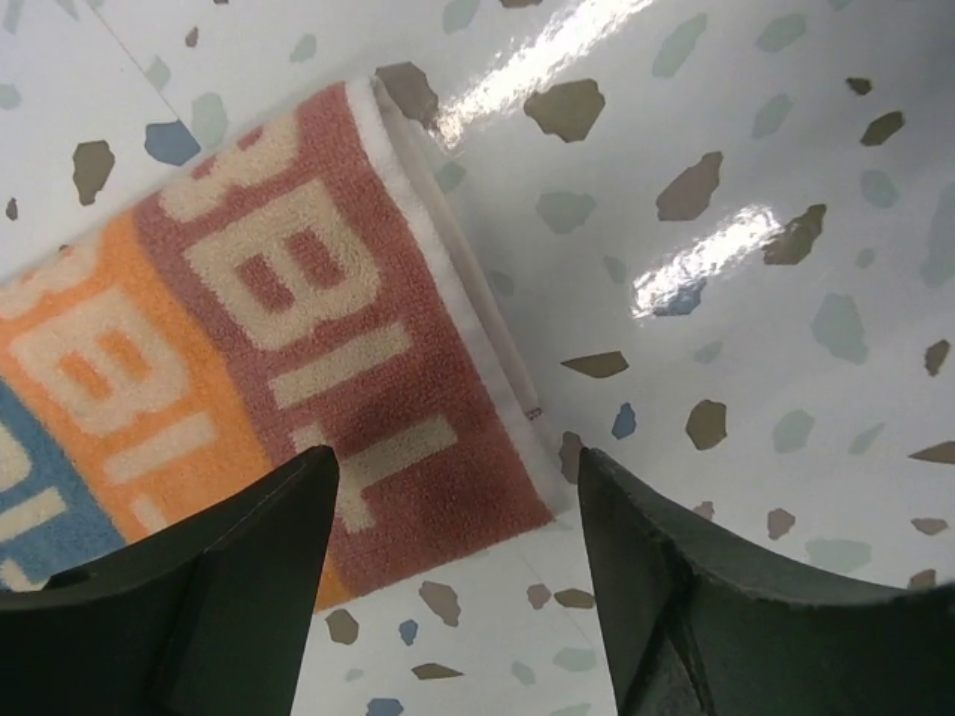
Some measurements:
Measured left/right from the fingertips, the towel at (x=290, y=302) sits 0.042 m left.
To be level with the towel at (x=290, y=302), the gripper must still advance 0.030 m.
